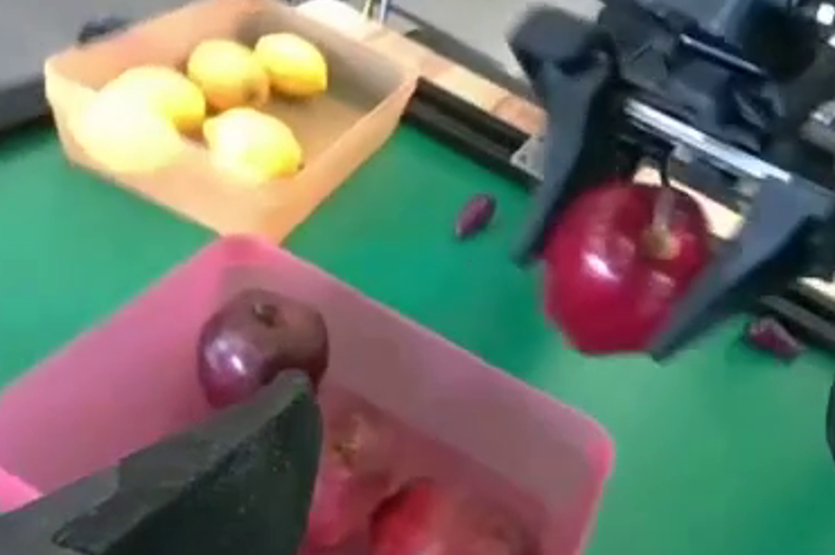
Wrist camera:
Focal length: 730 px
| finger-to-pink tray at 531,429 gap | 321 mm. |
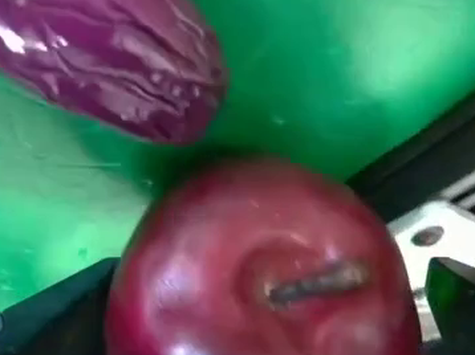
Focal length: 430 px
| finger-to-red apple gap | 33 mm. |
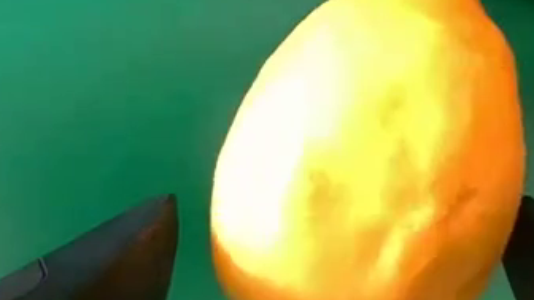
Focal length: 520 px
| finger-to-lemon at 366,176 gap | 31 mm. |
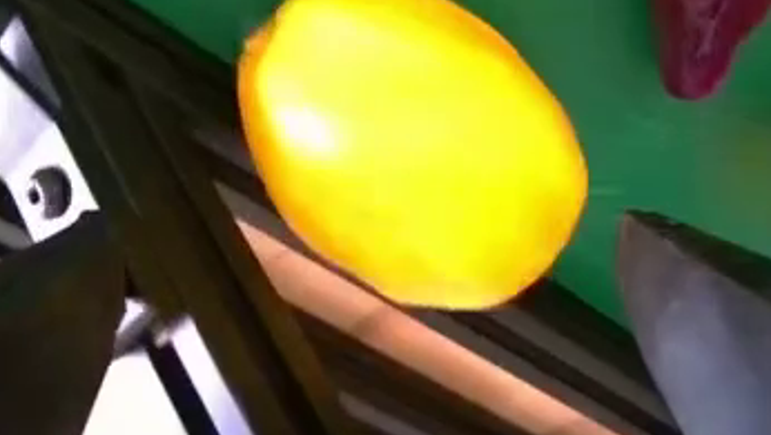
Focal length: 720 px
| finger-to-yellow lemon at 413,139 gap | 18 mm. |
